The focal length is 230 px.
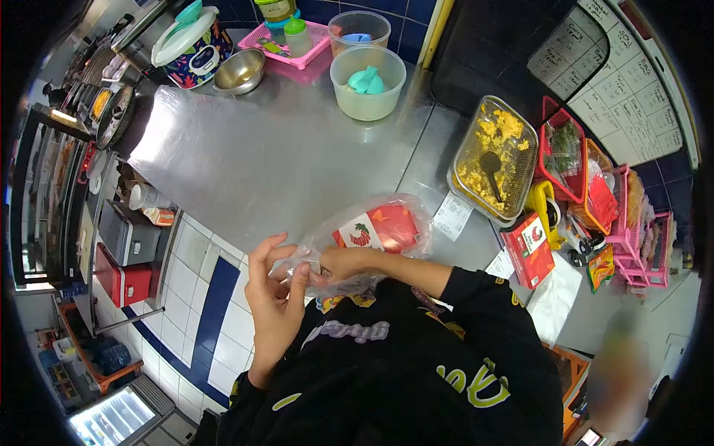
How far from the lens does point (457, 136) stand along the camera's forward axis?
56.6 centimetres

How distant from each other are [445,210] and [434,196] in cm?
4.6

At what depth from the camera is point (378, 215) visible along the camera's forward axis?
0.45m

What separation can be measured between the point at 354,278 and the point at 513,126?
0.56 metres

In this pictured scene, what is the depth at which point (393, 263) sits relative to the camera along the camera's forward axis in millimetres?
340

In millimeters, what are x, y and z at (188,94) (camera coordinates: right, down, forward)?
(-603, -452, 548)

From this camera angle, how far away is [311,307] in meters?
0.43

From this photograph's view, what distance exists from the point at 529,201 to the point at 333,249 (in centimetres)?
53.7

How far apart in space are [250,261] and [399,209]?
0.32 m

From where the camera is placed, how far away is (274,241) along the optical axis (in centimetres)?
21.5

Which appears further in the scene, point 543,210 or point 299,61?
point 299,61

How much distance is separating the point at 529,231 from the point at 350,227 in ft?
1.44

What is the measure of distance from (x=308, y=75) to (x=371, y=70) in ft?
0.77

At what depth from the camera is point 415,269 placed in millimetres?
340

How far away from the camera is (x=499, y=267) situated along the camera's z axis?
0.51 meters

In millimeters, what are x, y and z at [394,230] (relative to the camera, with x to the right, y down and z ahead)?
(72, 17, 452)

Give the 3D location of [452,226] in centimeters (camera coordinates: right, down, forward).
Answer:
(22.1, 1.0, 50.9)

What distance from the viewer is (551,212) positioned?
17.38 inches

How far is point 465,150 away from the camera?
489 mm
